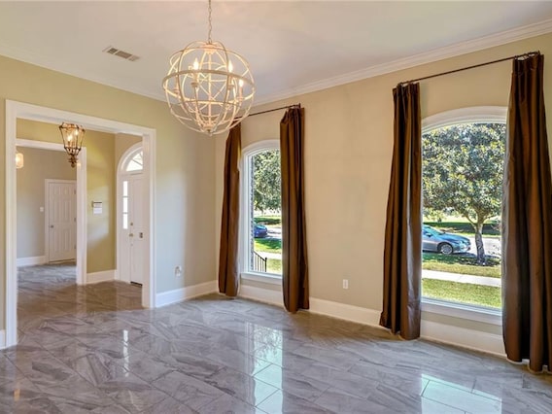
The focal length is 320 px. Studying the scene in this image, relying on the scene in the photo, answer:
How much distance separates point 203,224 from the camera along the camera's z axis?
18.0 ft

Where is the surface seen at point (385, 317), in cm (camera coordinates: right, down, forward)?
(126, 127, 375)

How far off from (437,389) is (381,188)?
6.99ft

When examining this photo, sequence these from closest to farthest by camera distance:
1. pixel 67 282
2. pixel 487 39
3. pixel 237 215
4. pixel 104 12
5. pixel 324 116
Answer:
pixel 104 12
pixel 487 39
pixel 324 116
pixel 237 215
pixel 67 282

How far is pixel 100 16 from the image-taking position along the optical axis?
2.78 m

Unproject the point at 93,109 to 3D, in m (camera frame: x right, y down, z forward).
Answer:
(-2.31, -1.24, 4.08)

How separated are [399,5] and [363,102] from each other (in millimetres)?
1435

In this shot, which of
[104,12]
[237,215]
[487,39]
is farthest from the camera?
[237,215]

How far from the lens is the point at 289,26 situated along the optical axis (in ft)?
9.83

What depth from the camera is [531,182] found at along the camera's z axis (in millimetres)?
2920

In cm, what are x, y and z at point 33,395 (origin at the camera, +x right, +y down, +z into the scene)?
(-190, 147, 252)

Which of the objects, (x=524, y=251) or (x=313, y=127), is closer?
(x=524, y=251)

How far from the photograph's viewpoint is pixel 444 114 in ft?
11.4

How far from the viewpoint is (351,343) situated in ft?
11.5

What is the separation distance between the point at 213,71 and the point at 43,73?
2.88 m

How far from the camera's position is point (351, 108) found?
13.7 feet

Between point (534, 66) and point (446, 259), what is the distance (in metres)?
2.06

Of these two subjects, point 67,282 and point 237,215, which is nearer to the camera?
point 237,215

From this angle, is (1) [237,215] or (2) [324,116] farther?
(1) [237,215]

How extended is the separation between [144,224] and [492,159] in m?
4.46

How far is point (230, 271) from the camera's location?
17.1 ft

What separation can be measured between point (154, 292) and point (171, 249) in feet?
2.20

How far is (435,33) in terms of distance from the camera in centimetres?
314
